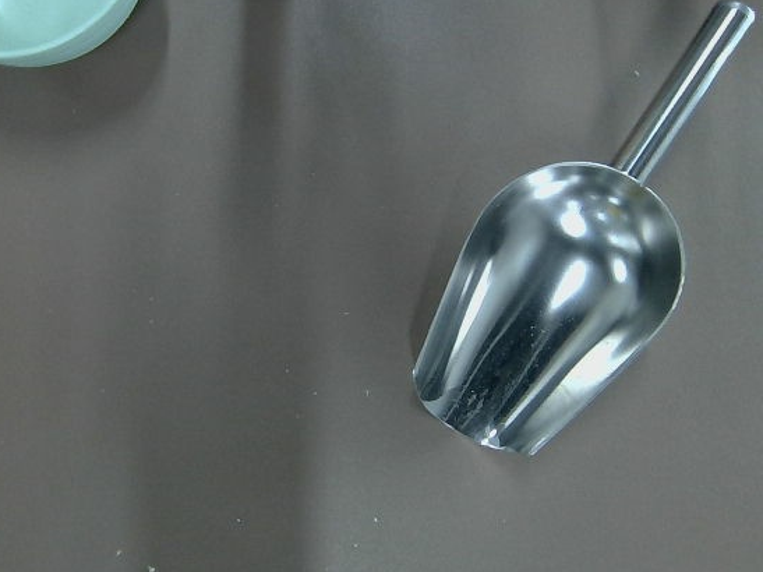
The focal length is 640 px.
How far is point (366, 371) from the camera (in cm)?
33.7
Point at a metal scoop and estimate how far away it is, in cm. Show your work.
Pixel: (565, 281)
Endpoints: (547, 167), (677, 297)
Apparent size = sqrt((677 - 547)**2 + (297 - 167)**2) = 184 px
Physical size ~ 8.3 cm
Depth = focal length * physical size / apparent size = 640 * 8.3 / 184 = 28.9 cm
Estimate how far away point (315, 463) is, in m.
0.334
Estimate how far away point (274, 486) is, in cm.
33.3
